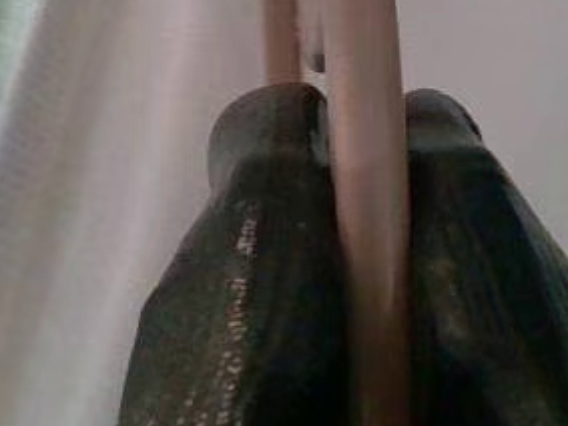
- how far between the surface at (554, 264) and the surface at (420, 175)
I need it in metres. Answer in a sentence.
- That's roughly 0.013 m.
- What's the z-distance of the surface at (402, 214) from the camera? I need it in metres. Answer in a sentence.
- The surface at (402, 214) sits about 0.067 m away.
- What is the depth value of the surface at (382, 342)? I need it in metres. Tell me briefly.
- Around 0.066 m.
- What is the distance between the camera and the surface at (554, 264)? I need it in metres. Answer in a sentence.
- It's roughly 0.063 m from the lens.
- From the camera's point of view, is the surface at (430, 183) more than 0.12 m away?
- No.
- Find the depth of the surface at (229, 197). I need it in metres. Tell me briefly.
- Around 0.068 m.
